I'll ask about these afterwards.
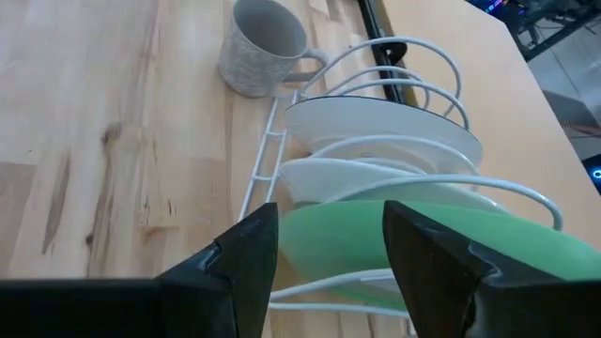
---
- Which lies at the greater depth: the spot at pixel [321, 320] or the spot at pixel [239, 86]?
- The spot at pixel [239, 86]
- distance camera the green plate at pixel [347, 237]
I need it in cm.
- 19.6 cm
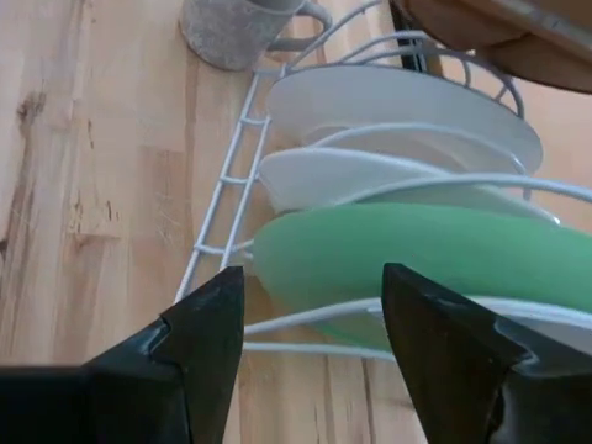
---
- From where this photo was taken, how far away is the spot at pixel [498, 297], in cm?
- 15.6 cm
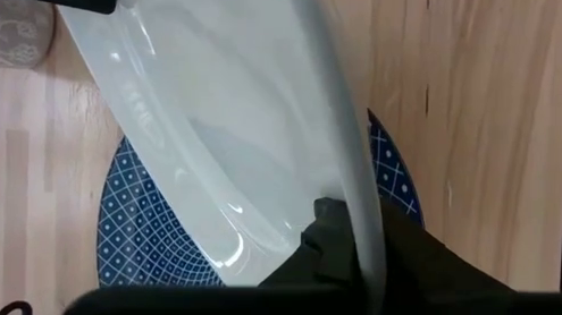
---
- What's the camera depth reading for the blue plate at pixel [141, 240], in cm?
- 21.8 cm
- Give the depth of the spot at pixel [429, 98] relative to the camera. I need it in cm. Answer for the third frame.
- 19.6 cm
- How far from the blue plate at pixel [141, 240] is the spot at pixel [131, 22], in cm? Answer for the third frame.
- 11.9 cm
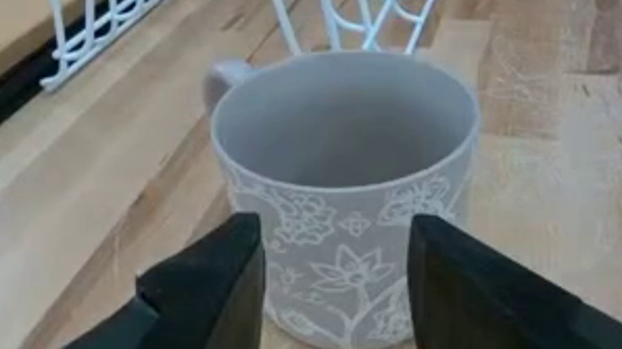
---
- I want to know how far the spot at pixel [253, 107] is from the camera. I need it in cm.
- 28.1 cm
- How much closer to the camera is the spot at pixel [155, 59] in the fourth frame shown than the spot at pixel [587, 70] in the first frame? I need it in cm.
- 324.4 cm
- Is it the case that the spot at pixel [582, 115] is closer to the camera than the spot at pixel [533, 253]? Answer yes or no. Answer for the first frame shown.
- No
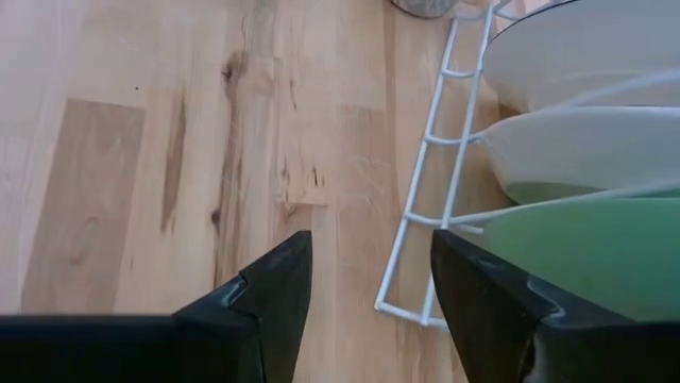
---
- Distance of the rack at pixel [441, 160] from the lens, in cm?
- 29.1 cm
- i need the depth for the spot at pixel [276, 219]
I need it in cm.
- 23.7 cm
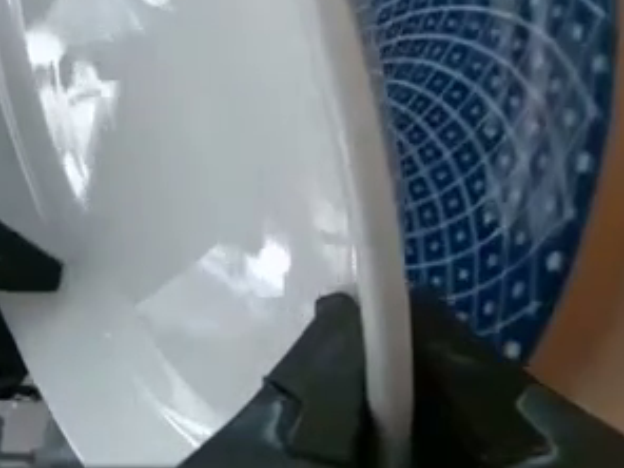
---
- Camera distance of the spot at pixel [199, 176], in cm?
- 15.2 cm
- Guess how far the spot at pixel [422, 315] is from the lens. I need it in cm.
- 9.0 cm
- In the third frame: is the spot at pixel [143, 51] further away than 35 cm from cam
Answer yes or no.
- No
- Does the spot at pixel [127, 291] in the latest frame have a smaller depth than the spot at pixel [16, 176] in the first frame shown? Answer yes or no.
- Yes
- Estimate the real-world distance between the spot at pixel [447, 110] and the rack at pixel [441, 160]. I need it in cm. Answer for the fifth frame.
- 5.0 cm
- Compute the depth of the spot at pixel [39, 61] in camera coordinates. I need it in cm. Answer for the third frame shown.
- 34.9 cm
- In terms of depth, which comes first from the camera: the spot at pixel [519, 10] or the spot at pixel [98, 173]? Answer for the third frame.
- The spot at pixel [519, 10]
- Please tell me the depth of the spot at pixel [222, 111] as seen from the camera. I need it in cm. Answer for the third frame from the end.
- 27.0 cm
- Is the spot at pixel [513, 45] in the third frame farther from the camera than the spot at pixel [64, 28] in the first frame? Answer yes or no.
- No
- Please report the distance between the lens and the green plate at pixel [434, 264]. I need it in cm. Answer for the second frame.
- 16.5 cm
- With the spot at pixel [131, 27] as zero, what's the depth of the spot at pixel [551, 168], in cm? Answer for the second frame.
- 36.1 cm
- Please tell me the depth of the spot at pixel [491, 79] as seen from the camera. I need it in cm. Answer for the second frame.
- 71.0 cm
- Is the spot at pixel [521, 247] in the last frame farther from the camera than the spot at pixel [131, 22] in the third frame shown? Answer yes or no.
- No
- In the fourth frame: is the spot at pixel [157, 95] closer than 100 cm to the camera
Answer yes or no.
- Yes
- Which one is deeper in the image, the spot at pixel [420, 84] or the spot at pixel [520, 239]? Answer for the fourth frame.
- The spot at pixel [520, 239]
